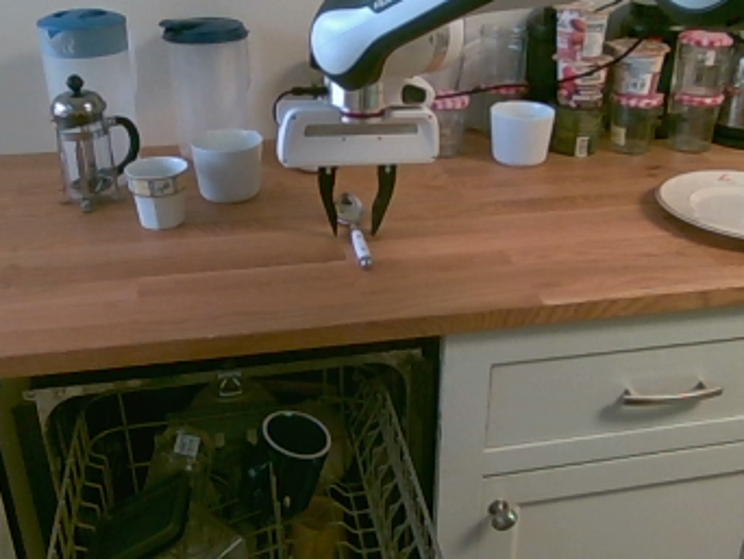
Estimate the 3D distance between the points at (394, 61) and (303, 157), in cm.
21.4
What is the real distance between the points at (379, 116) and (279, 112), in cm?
12.0
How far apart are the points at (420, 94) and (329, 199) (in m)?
0.174
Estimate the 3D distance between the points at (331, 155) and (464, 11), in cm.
32.1
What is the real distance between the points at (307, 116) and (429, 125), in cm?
15.0
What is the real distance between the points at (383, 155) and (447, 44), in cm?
18.8
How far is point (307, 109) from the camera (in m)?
1.036
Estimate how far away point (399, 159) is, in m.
1.083
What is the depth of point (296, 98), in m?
1.045
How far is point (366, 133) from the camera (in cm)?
106.4
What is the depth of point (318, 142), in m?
1.055
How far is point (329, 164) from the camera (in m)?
1.070
